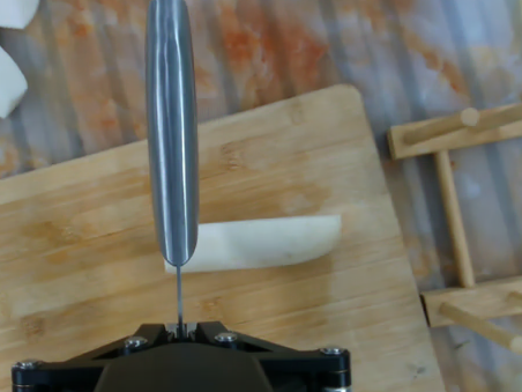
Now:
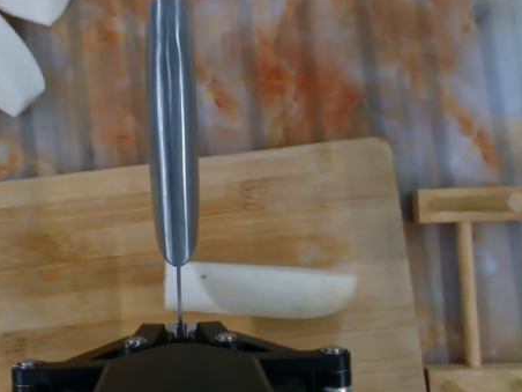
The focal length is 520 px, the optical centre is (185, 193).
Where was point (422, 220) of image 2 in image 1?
[398, 155]
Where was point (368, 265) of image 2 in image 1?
[352, 205]
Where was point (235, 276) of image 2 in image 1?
[225, 233]
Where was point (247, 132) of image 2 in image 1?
[222, 99]
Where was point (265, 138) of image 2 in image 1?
[240, 101]
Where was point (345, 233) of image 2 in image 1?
[326, 178]
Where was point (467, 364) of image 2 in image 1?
[461, 286]
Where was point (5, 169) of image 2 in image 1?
[3, 168]
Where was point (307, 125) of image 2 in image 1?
[278, 83]
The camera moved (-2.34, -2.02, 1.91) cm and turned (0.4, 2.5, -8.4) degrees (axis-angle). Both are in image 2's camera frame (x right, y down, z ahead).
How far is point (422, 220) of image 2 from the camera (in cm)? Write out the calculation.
Match in image 1: (398, 155)
Lens distortion: small
Corrected for the turn = (398, 155) rotated by (-0.4, -2.5, 8.4) degrees = (375, 189)
Parallax in x = 375 − 422 = -47 px
Pixels from centre = 375 − 185 = 190 px
Depth = (focal length × move right − pixels from centre × move ahead) ÷ parallax = (520 × (-2.34) − 190 × 1.91) ÷ (-47) = (-1216.8 − 362.9) ÷ (-47) = -1579.7 ÷ (-47) = 33.6 cm
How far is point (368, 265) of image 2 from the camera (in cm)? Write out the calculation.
Match in image 1: (352, 205)
Lens distortion: small
Corrected for the turn = (352, 205) rotated by (-0.4, -2.5, 8.4) degrees = (324, 231)
Parallax in x = 324 − 368 = -44 px
Pixels from centre = 324 − 185 = 139 px
Depth = (focal length × move right − pixels from centre × move ahead) ÷ parallax = (520 × (-2.34) − 139 × 1.91) ÷ (-44) = (-1216.8 − 265.49) ÷ (-44) = -1482.29 ÷ (-44) = 33.7 cm
